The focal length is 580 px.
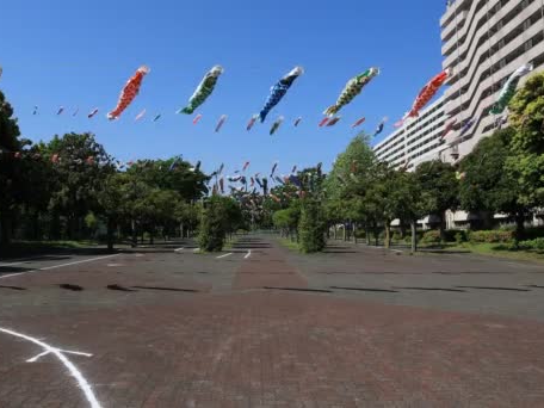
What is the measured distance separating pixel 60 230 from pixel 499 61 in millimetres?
56838

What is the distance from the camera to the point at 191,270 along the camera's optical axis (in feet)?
79.5

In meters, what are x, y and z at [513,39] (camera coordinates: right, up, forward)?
(27.68, 18.82, 67.46)

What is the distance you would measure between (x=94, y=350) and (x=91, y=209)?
2434 inches

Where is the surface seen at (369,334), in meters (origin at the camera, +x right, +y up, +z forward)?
(1.60, -2.15, 9.59)

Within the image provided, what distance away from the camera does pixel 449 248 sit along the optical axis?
4899cm

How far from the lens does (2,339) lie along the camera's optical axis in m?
8.99

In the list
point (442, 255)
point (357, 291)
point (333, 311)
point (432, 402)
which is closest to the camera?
point (432, 402)

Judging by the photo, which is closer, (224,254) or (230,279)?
(230,279)

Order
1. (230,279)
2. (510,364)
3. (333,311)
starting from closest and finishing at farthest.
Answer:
(510,364) → (333,311) → (230,279)

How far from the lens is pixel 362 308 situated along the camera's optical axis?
1282cm

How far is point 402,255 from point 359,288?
73.6ft

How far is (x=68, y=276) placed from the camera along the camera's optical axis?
68.7 feet

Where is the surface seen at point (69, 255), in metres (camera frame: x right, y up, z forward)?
(-12.99, -3.33, 36.70)

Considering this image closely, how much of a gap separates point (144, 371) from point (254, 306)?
21.0 feet

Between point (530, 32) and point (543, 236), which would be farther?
point (530, 32)

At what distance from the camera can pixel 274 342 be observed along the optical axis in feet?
29.0

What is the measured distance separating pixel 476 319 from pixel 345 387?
5914mm

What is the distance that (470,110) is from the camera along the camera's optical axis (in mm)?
79371

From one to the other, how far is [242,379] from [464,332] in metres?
4.85

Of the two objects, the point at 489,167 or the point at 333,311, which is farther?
the point at 489,167

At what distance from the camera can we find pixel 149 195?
186ft

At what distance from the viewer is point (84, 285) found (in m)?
17.6
